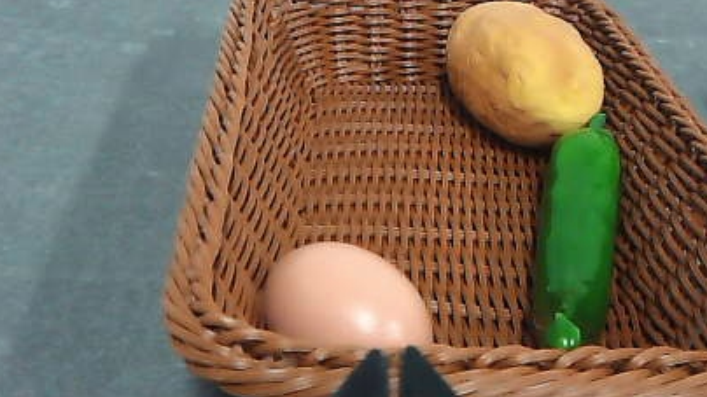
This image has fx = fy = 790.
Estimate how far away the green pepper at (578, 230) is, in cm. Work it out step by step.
Physical size ≈ 2.9 cm
Edges: (537, 227), (614, 233)
Apparent size = sqrt((614 - 537)^2 + (233 - 227)^2) = 77 px
Depth = focal length * physical size / apparent size = 790 * 2.9 / 77 = 29.8 cm
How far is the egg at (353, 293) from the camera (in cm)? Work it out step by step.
Physical size ≈ 4.9 cm
Edges: (264, 291), (420, 296)
Apparent size = sqrt((420 - 264)^2 + (296 - 291)^2) = 156 px
Depth = focal length * physical size / apparent size = 790 * 4.9 / 156 = 24.8 cm
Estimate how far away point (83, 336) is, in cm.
27.7
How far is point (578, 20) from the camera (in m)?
0.42
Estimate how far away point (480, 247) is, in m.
0.33
